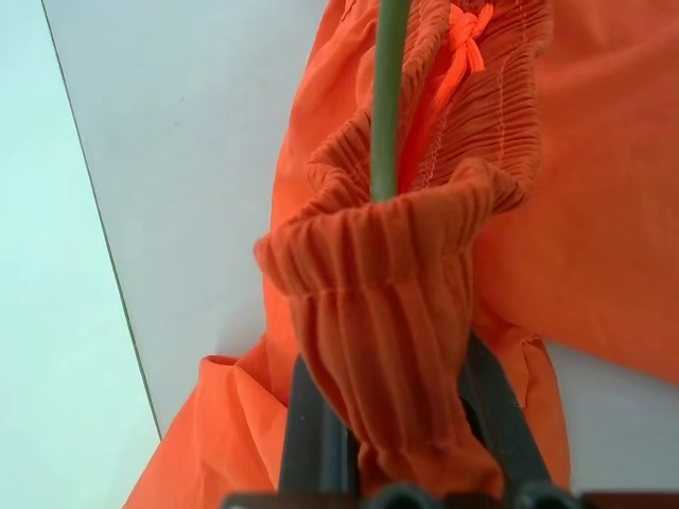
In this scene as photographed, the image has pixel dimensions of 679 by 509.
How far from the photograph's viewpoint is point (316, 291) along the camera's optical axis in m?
0.06

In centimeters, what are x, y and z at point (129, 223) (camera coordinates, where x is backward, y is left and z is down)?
(-26.7, 13.5, -2.2)

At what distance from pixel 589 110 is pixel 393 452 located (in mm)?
142

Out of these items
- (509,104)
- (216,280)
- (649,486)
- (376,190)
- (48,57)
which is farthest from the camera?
(48,57)

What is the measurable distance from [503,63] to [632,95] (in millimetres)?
74

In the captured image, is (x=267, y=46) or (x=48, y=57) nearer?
(x=267, y=46)

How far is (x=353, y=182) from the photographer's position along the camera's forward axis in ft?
0.24

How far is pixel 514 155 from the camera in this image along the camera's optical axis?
91 millimetres

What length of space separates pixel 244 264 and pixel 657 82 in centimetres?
19.4

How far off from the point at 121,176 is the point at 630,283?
0.29 m

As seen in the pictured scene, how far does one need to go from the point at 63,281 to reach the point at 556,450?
11.84 inches

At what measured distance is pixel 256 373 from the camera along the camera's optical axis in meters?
0.16

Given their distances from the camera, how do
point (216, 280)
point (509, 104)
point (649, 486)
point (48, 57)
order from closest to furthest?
point (509, 104) < point (649, 486) < point (216, 280) < point (48, 57)

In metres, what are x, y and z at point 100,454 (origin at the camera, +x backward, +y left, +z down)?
(-0.241, 0.140, 0.116)

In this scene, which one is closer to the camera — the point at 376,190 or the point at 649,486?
the point at 376,190

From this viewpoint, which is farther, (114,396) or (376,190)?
(114,396)

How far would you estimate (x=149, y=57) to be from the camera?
292mm

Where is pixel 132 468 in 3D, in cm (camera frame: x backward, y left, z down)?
(-22.9, 11.6, 11.8)

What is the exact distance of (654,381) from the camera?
14.8 cm

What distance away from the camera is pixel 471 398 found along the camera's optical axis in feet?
0.21

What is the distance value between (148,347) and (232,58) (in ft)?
0.60

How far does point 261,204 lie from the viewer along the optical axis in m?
0.23

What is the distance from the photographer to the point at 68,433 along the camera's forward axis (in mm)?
253
